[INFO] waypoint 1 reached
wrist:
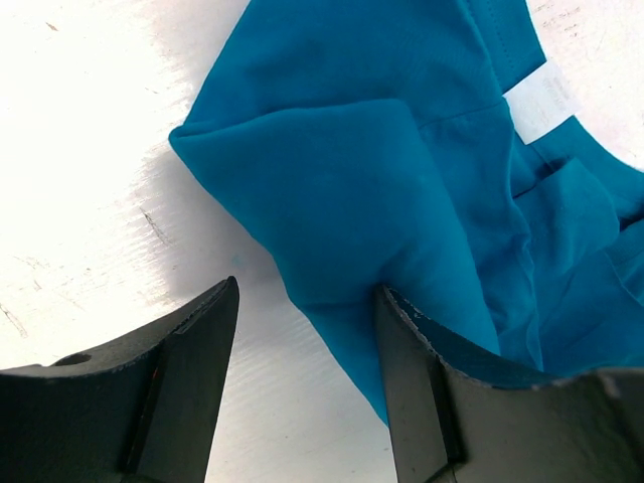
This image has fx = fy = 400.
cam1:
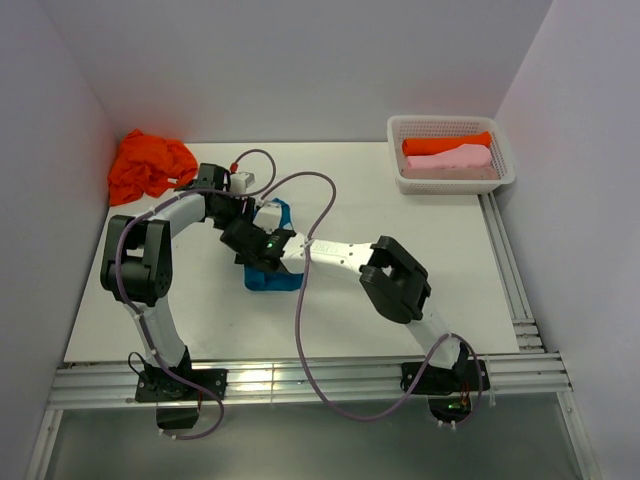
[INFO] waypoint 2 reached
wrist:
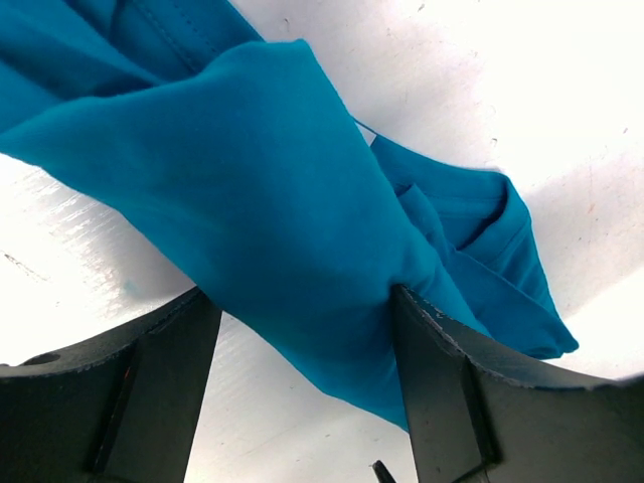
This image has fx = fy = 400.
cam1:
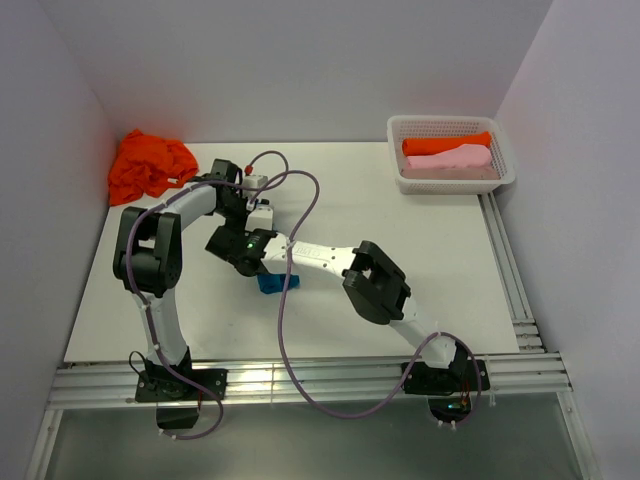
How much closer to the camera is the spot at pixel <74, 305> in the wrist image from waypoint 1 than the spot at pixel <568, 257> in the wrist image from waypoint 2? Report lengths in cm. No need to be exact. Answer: 7 cm
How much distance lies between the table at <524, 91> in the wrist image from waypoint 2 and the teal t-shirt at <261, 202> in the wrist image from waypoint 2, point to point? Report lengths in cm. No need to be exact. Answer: 12 cm
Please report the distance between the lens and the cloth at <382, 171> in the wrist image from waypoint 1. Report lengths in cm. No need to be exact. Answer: 13 cm
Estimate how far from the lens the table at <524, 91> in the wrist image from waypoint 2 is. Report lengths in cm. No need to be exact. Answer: 16 cm
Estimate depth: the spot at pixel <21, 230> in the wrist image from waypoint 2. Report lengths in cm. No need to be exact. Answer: 12 cm
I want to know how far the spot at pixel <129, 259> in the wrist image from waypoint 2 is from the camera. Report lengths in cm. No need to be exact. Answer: 14 cm
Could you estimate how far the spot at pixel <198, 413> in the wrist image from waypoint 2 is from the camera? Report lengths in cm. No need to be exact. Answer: 12 cm
